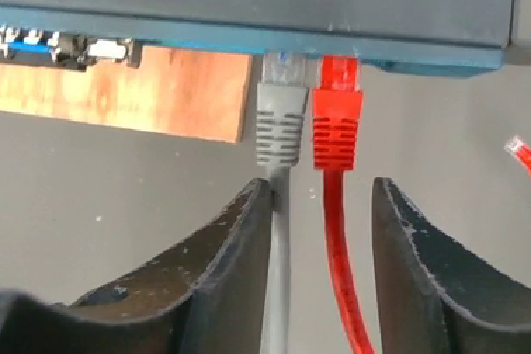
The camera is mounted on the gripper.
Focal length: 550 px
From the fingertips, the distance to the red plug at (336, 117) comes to 2 centimeters.
